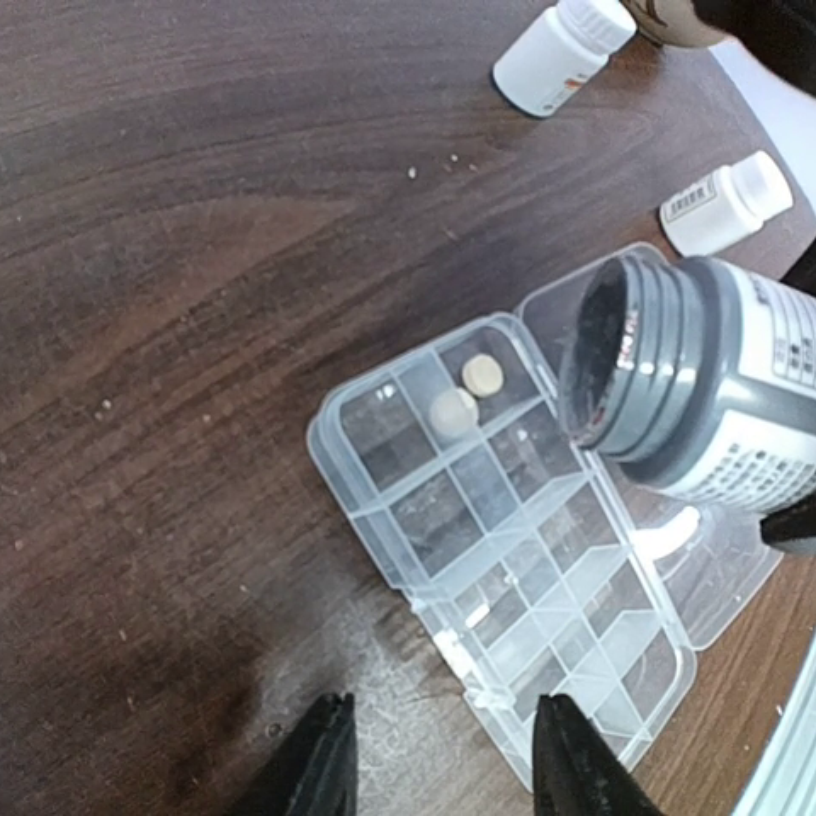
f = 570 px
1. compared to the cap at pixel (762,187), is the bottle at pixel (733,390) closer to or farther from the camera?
closer
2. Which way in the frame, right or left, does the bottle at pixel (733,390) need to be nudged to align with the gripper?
left
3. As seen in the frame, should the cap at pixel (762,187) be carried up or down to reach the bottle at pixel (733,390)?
down
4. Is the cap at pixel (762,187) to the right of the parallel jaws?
yes
